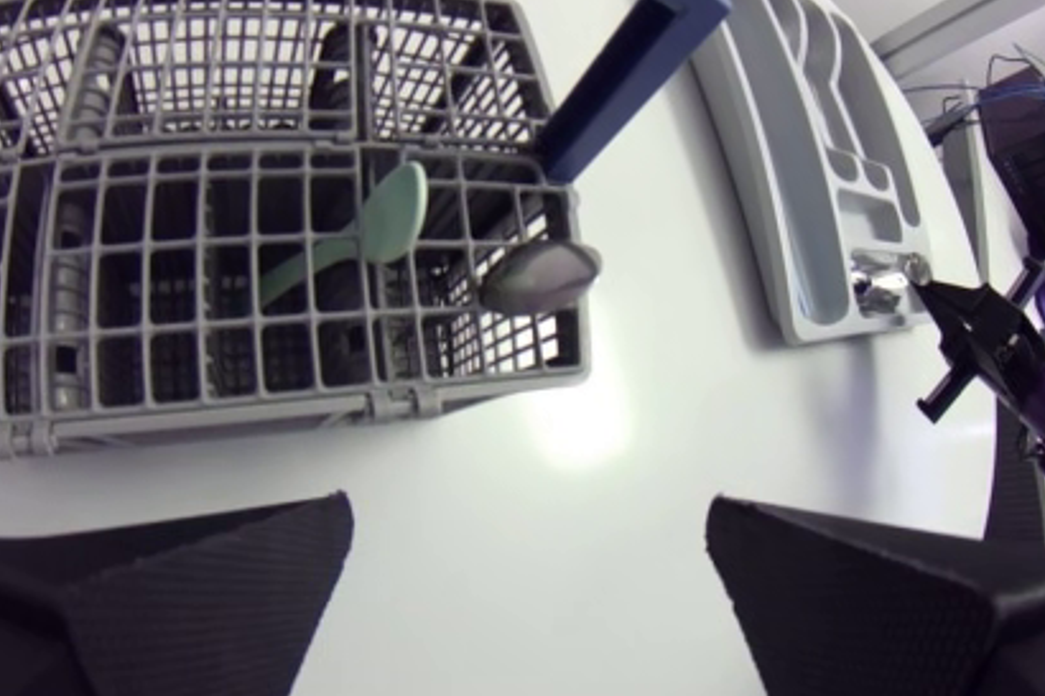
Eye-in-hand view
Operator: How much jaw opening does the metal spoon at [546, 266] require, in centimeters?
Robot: My estimate is 2.0 cm.
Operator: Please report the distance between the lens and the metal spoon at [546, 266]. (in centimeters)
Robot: 15.1 cm.
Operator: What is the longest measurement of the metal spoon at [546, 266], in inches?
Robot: Maybe 1.2 in.
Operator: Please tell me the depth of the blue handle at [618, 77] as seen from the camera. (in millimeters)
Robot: 140 mm from the camera.
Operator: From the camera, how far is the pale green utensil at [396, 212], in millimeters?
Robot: That's 137 mm.
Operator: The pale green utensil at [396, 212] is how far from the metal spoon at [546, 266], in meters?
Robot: My estimate is 0.042 m.
